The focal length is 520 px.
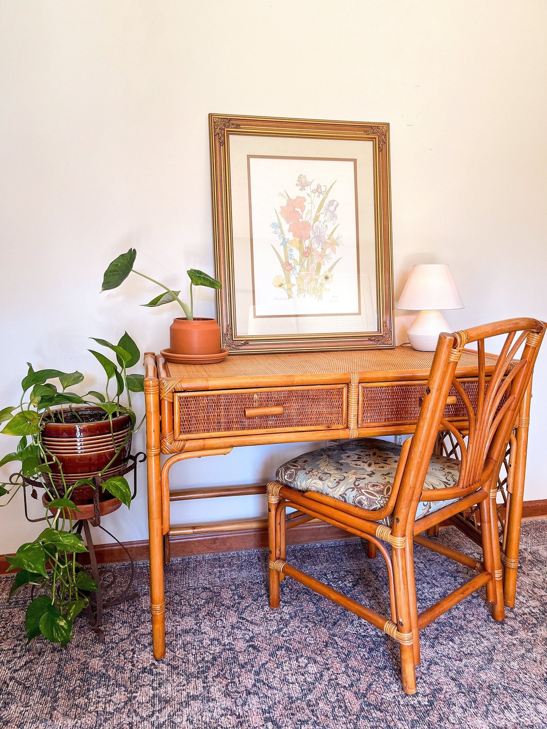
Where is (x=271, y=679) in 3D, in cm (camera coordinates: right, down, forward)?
(-1, 86, 142)

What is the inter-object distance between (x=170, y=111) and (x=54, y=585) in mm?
1612

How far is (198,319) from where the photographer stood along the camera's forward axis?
1753 mm

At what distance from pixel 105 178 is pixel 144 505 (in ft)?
4.02

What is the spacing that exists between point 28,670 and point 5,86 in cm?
183

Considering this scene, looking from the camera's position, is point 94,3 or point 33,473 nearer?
point 33,473

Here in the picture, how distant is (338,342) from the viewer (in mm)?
1994

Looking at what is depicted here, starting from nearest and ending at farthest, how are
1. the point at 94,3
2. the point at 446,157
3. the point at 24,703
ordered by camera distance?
the point at 24,703 < the point at 94,3 < the point at 446,157

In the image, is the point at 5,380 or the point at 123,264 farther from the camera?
the point at 5,380

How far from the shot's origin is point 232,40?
1.88m

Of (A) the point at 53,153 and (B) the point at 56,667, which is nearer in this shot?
(B) the point at 56,667

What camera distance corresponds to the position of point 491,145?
7.01 ft

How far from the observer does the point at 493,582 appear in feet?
5.33

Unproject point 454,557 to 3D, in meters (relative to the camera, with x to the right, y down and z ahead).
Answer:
(0.59, 0.63, 1.69)

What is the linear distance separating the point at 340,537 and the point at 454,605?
2.14 feet

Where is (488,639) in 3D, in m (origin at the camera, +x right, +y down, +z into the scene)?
(0.65, 0.84, 1.58)

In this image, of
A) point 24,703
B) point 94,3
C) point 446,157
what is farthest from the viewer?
point 446,157

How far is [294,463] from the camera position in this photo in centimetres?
166

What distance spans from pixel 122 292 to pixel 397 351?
3.44 feet

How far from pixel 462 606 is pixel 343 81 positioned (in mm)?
1946

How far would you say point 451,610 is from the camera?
5.65 feet

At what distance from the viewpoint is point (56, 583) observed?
1739 millimetres

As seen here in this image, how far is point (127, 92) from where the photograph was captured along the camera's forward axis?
71.9 inches
